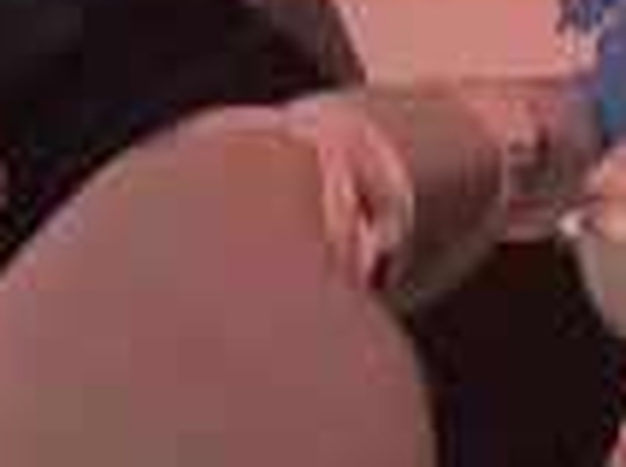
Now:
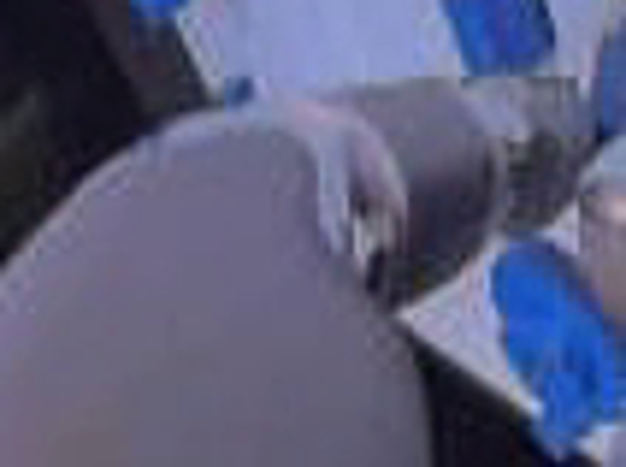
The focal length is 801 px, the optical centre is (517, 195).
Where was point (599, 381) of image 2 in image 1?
out of view
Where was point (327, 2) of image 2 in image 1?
out of view
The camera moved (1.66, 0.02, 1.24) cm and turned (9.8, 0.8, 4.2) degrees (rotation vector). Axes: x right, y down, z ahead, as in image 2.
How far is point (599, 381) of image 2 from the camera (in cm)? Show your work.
In image 1: out of view, so can't triangulate
Estimated depth ≈ 24.4 cm
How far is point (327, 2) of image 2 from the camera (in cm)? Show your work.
In image 1: out of view, so can't triangulate
Estimated depth ≈ 25.2 cm
